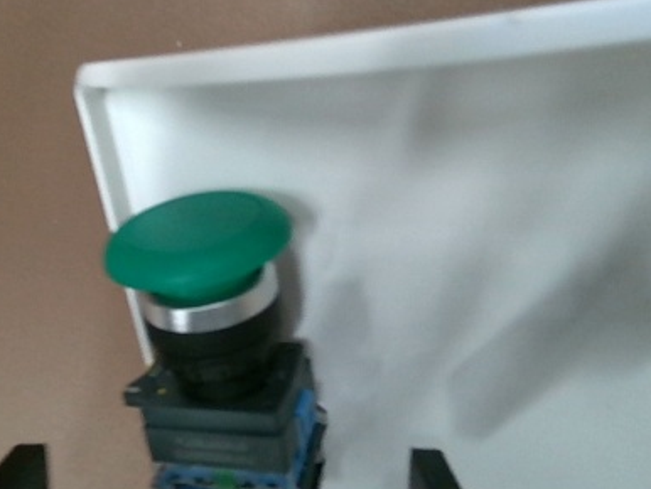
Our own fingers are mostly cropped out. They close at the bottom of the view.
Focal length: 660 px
In the gripper's camera frame: up or down to point at the green-capped button at pixel <193, 252>? I'd say up.
